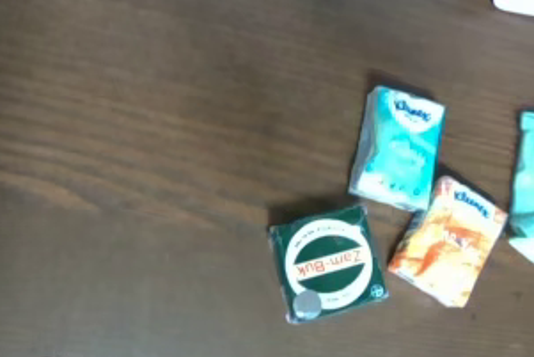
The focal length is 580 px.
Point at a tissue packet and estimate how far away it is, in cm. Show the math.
Pixel: (400, 137)
Endpoints: (386, 203), (410, 94)
Span in pixels = √((410 − 386)² + (203 − 94)²) = 112 px
True span ≈ 7.6 cm
Depth = focal length × true span / span in pixels = 580 × 7.6 / 112 = 39.4 cm
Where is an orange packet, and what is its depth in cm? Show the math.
Pixel: (451, 238)
Endpoints: (423, 291), (476, 194)
Span in pixels = √((476 − 423)² + (291 − 194)²) = 111 px
True span ≈ 7.4 cm
Depth = focal length × true span / span in pixels = 580 × 7.4 / 111 = 38.7 cm
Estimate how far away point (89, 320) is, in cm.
34.8
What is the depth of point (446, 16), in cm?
44.3
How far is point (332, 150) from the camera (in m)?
0.402
